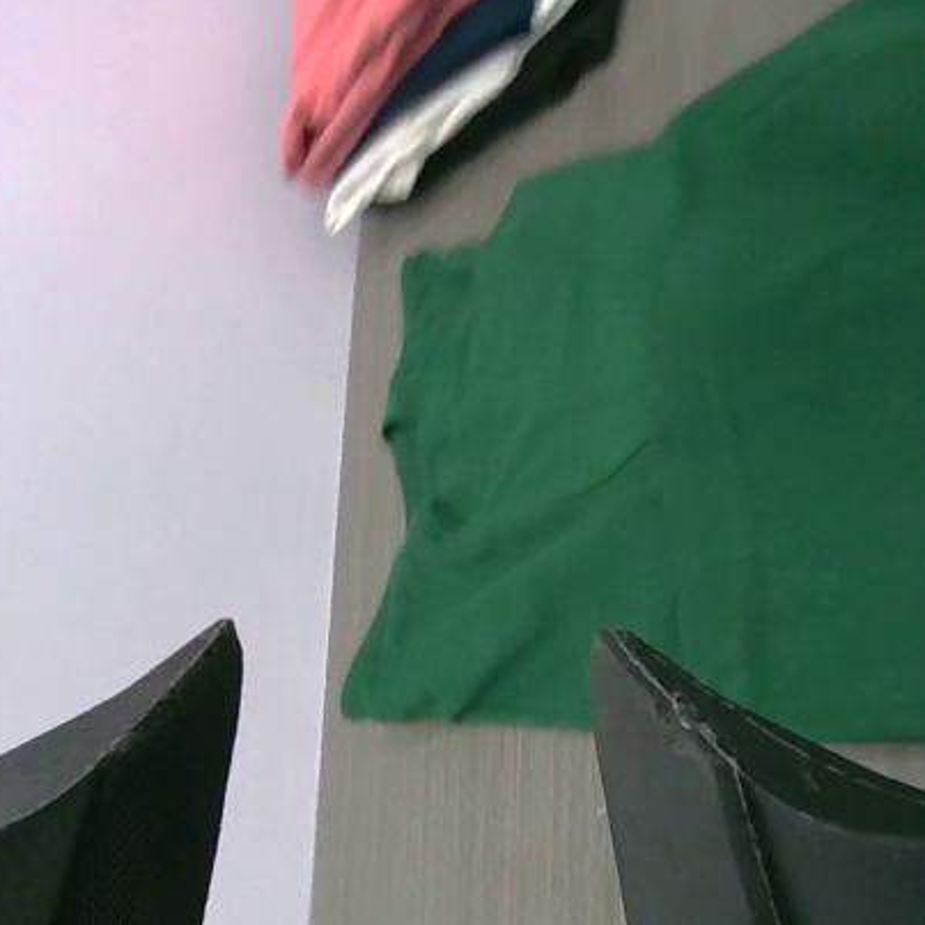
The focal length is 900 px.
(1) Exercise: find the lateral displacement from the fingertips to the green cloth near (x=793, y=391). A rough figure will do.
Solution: right by 5 inches
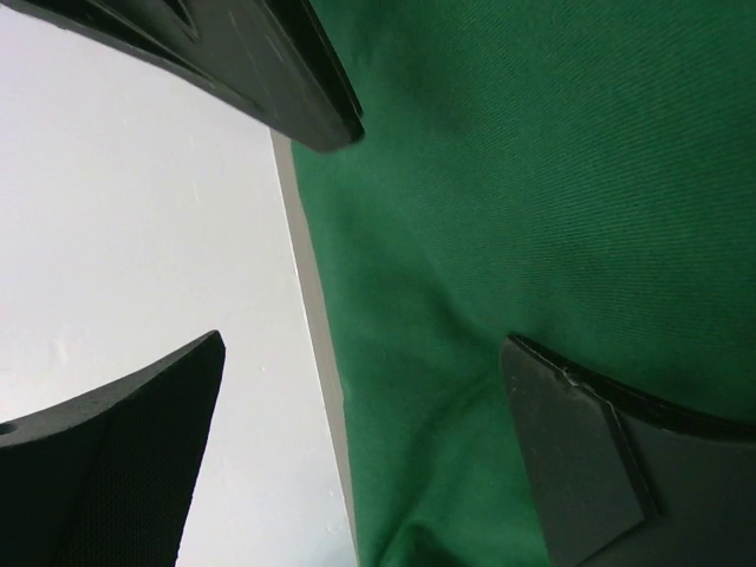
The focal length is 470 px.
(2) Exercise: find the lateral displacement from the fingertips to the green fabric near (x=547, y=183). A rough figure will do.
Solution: right by 2 inches
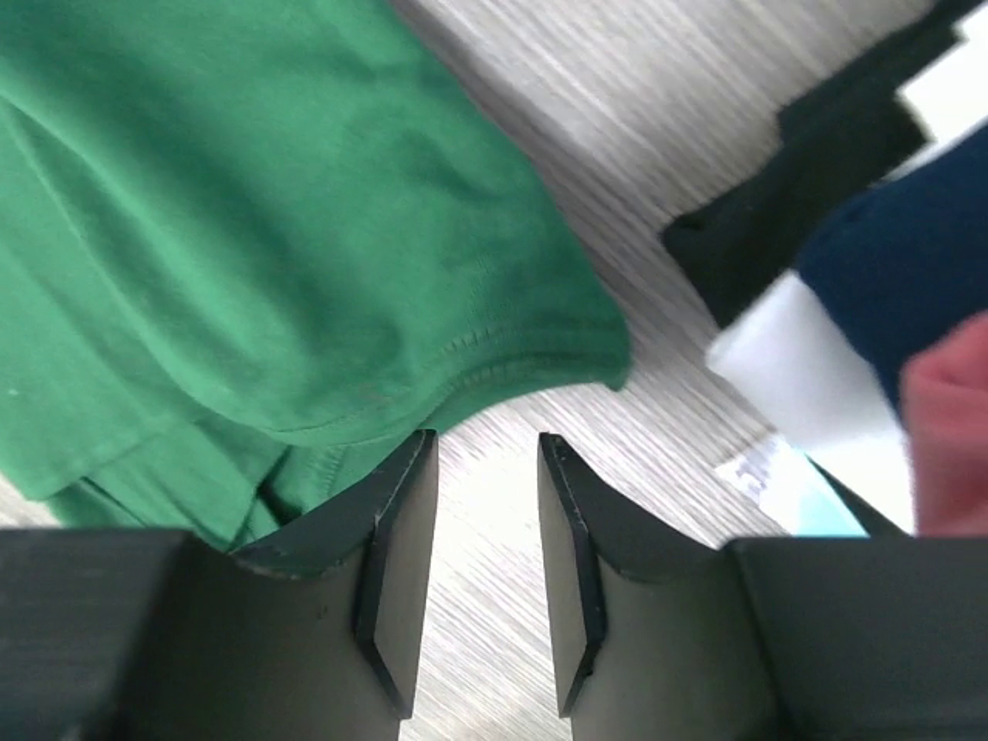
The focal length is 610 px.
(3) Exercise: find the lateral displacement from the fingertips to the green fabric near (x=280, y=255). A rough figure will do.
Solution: left by 2 inches
